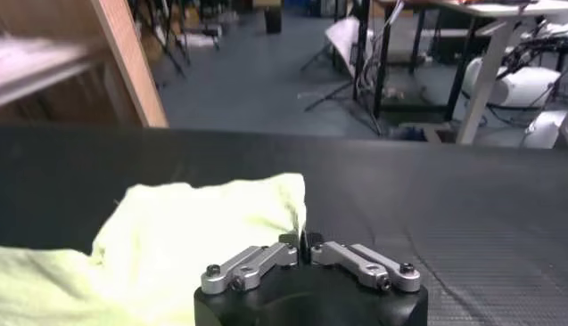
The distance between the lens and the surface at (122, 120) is 108 centimeters.
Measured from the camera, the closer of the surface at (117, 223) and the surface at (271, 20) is the surface at (117, 223).
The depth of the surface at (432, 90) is 251 centimeters.
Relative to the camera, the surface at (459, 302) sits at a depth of 18 centimeters.
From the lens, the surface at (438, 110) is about 210 centimeters away.
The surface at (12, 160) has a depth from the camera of 34 centimeters.
